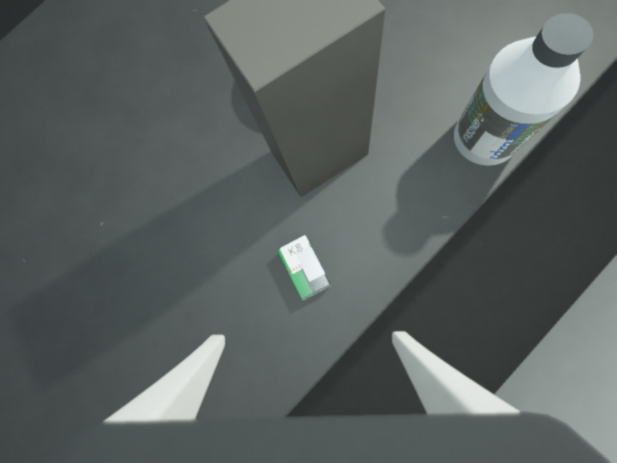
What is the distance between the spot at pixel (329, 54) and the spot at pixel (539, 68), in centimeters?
15.2

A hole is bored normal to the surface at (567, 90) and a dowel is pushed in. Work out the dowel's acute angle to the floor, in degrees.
34

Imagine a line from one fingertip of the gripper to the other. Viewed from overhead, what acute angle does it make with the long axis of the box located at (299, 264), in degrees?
64

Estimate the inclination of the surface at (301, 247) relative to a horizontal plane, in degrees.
0

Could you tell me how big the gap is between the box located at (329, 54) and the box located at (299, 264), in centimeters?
4.3

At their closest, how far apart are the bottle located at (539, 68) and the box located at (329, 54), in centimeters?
8.7

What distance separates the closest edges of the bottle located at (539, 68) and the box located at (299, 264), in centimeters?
17.7

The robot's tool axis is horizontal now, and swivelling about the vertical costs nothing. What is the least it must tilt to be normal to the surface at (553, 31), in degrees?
90

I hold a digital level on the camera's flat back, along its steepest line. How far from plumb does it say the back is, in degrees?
76

